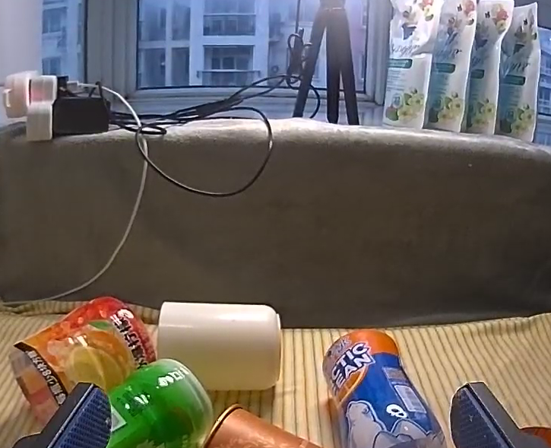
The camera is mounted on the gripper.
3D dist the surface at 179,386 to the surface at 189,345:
6 centimetres
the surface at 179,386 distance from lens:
29 centimetres
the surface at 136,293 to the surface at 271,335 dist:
22 centimetres
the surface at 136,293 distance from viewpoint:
51 centimetres
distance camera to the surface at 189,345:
35 centimetres
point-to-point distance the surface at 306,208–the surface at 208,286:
14 centimetres
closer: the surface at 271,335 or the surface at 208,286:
The surface at 271,335
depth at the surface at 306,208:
50 centimetres
